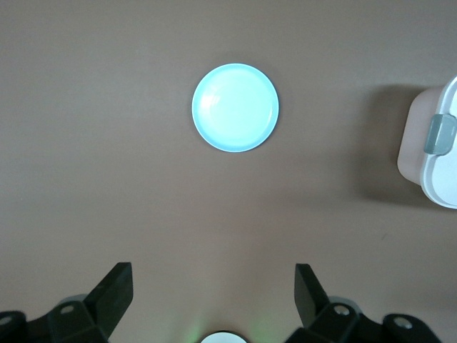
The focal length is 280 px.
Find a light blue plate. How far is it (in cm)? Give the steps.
Location: (235, 103)
Opposite edges: (235, 63), (235, 151)
Apparent size = 151 - 63 = 88 px
True size ~ 18.5 cm
Depth = focal length * true size / apparent size = 280 * 18.5 / 88 = 58.9 cm
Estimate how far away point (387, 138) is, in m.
0.60
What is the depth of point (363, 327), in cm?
10.1
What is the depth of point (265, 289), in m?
0.68
